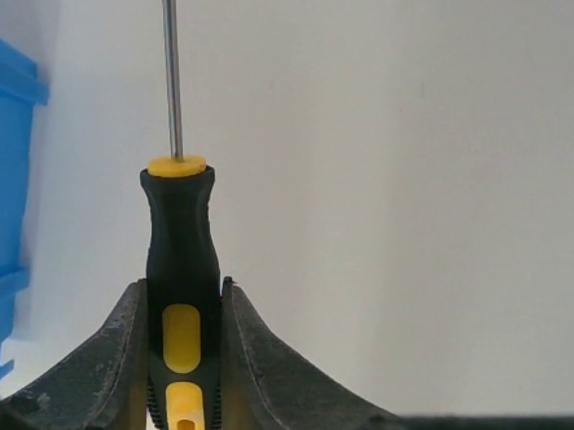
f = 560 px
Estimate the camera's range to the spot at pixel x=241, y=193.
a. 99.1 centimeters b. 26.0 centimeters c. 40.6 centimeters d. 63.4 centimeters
c.
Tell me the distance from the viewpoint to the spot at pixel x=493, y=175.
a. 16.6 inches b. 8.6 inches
a.
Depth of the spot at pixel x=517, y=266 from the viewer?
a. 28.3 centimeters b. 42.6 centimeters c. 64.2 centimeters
b.
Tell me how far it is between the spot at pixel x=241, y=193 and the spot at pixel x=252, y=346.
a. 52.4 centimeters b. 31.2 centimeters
b.
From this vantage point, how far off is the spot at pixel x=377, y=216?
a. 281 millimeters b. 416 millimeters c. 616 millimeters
b.
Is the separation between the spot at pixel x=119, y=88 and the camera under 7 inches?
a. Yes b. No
b.
